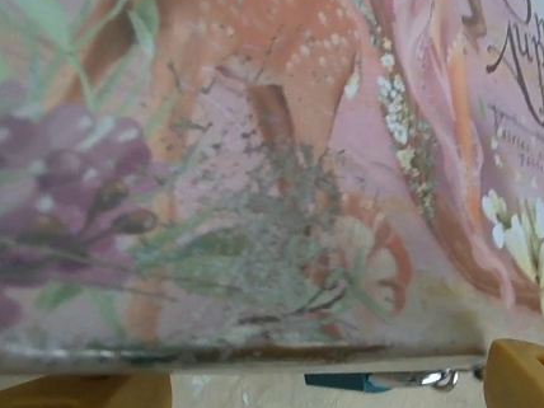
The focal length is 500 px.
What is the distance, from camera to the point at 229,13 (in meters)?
0.073

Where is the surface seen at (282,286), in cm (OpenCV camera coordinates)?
(0.2, 1.2, 7.0)

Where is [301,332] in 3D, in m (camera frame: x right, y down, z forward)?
(0.004, 0.018, 0.071)

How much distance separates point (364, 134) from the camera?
8.6 centimetres

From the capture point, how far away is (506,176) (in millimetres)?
114

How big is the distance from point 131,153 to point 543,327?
99 millimetres

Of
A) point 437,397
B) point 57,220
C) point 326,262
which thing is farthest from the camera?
point 437,397

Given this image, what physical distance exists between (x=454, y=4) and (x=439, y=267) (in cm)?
6.4

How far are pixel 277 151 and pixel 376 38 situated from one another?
0.034 m

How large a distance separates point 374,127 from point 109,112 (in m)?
0.046

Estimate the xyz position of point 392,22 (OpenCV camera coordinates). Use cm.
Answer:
(2.3, -3.5, 9.4)

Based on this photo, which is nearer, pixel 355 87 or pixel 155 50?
pixel 155 50

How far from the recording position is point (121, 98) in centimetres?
6.2

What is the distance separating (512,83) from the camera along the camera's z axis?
0.419 ft

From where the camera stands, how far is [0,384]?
115mm

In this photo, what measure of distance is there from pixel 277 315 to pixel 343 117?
3.6 centimetres

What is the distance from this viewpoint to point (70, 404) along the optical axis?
0.074 meters

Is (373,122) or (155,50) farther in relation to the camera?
(373,122)

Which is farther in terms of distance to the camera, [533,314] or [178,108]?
[533,314]

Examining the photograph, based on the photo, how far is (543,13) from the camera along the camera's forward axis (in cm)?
15.4

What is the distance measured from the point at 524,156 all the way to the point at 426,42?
1.79 inches

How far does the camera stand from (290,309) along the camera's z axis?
7.1 centimetres

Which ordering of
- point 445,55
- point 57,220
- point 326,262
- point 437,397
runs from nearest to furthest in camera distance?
point 57,220 < point 326,262 < point 445,55 < point 437,397
